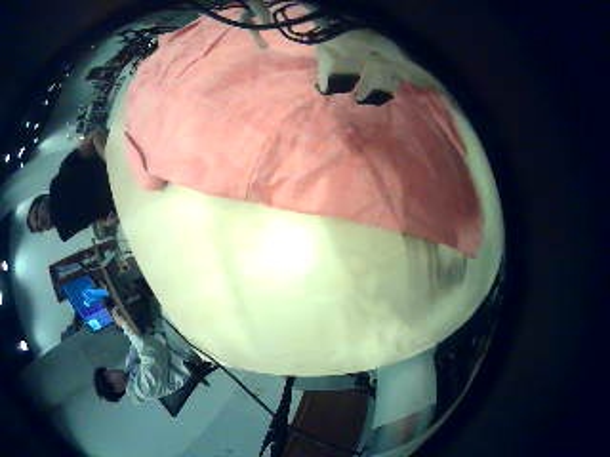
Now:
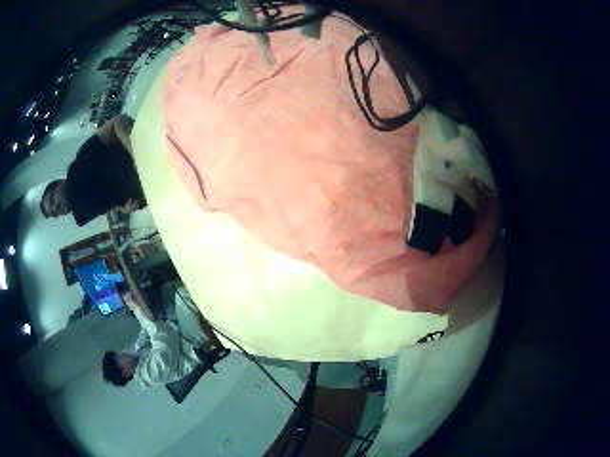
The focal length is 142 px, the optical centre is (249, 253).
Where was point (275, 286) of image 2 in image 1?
[227, 295]
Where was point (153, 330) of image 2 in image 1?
[139, 344]
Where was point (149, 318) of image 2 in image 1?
[135, 333]
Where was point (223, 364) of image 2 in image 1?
[215, 376]
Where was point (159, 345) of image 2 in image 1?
[147, 360]
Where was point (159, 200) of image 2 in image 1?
[125, 212]
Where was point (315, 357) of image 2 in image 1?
[287, 370]
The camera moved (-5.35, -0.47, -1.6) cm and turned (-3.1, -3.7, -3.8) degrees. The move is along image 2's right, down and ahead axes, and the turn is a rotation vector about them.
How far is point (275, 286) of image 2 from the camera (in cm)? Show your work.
In image 1: (227, 295)
Lens distortion: small
Without the rotation = (227, 295) rotated by (3.1, 3.7, 3.8) degrees = (234, 285)
Parallax in x = 234 - 275 = -41 px
Pixels from centre = 234 - 249 = -15 px
Depth = (focal length * move right - pixels from centre * move ahead) / parallax = (142 * (-5.35) - (-15) * (-1.6)) / (-41) = (-759.7 - 24) / (-41) = -783.7 / (-41) = 19.1 cm
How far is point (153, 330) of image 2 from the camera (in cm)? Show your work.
In image 1: (139, 344)
Lens distortion: too large to triangulate
Estimated depth: about 71.3 cm
